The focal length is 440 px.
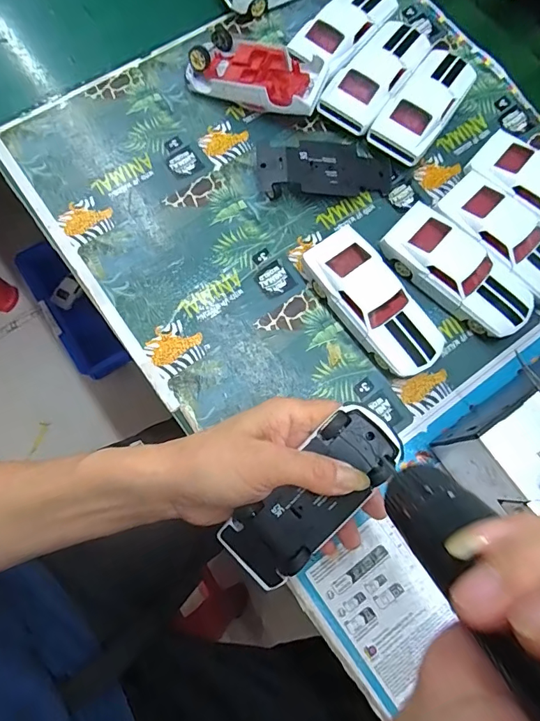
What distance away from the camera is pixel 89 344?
3.448 ft

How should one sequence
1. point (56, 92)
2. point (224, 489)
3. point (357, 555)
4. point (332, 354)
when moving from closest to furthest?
1. point (224, 489)
2. point (357, 555)
3. point (332, 354)
4. point (56, 92)

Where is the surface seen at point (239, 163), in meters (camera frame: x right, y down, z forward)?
(-0.028, -0.181, 0.403)

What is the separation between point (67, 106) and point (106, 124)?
4.1 cm

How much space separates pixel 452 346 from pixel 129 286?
274 mm

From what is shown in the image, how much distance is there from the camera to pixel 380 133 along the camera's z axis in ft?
1.265

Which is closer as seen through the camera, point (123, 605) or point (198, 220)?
point (198, 220)

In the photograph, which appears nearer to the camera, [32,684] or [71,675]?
[32,684]

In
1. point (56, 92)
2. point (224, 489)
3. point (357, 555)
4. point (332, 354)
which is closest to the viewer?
point (224, 489)

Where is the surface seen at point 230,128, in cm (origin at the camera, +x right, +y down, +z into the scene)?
(-3.7, -21.8, 40.9)

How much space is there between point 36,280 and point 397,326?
1.030 m

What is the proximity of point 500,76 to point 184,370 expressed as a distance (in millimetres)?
425

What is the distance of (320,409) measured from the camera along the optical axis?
0.294 metres

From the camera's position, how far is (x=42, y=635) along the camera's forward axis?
1.227ft

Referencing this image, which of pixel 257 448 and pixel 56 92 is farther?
pixel 56 92

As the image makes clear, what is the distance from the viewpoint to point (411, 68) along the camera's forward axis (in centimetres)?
40.2

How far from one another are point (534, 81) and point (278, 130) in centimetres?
31.5

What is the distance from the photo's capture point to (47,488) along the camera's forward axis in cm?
28.4

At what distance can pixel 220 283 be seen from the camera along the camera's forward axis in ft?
1.211

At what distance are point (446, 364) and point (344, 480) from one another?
0.154 metres

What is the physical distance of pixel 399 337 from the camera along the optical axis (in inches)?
13.35

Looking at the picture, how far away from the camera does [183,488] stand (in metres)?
0.254

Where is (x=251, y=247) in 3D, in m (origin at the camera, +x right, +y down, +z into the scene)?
(-0.016, -0.098, 0.379)
